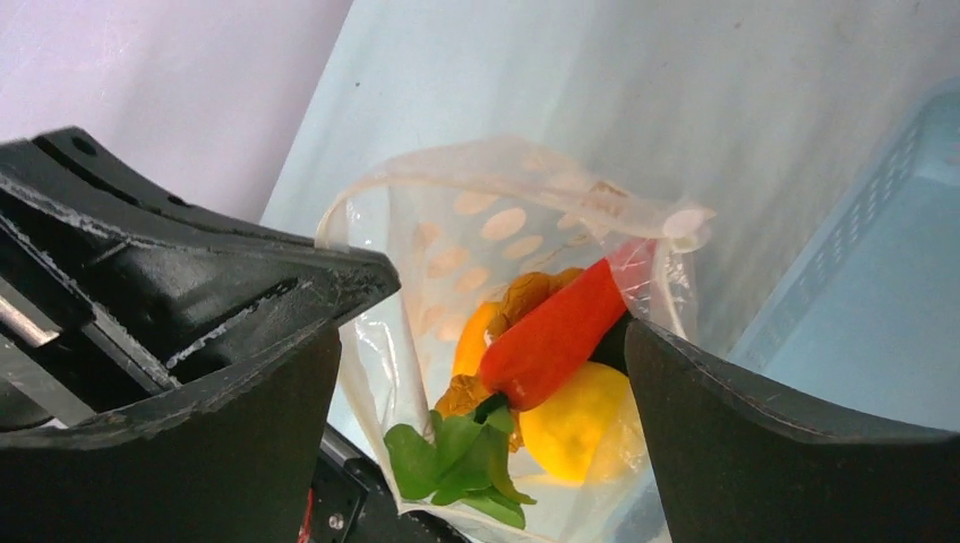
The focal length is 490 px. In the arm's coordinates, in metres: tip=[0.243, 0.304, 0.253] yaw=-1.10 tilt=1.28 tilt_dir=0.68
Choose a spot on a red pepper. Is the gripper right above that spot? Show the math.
Red pepper: at (534, 356)
Where the gripper would land: (678, 390)
Offset right in the picture ≈ -0.040 m
Offset up in the picture ≈ 0.010 m
Picture right, in the arm's axes = (cos(yaw), sin(yaw)) = (cos(-1.10), sin(-1.10)) = (0.454, -0.891)
Picture up, in the arm's axes = (-sin(yaw), cos(yaw)) = (0.891, 0.454)
Move = offset right × picture right + offset up × picture up = -0.040 × (0.454, -0.891) + 0.010 × (0.891, 0.454) = (-0.009, 0.040) m
New position = tip + move = (0.243, 0.304) + (-0.009, 0.040) = (0.234, 0.344) m
Distance to move = √((-0.009)² + 0.040²) = 0.041 m
Lined up (within 0.02 m)? 0.041 ≥ 0.02, so no
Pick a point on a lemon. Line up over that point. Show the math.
Lemon: at (565, 427)
Where the gripper would land: (678, 390)
Offset right in the picture ≈ -0.039 m
Offset up in the picture ≈ -0.025 m
Picture right, in the arm's axes = (cos(yaw), sin(yaw)) = (cos(-1.10), sin(-1.10)) = (0.454, -0.891)
Picture up, in the arm's axes = (-sin(yaw), cos(yaw)) = (0.891, 0.454)
Move = offset right × picture right + offset up × picture up = -0.039 × (0.454, -0.891) + (-0.025) × (0.891, 0.454) = (-0.040, 0.023) m
New position = tip + move = (0.243, 0.304) + (-0.040, 0.023) = (0.203, 0.327) m
Distance to move = √((-0.040)² + 0.023²) = 0.046 m
Already lined up (within 0.02 m)? 0.046 ≥ 0.02, so no
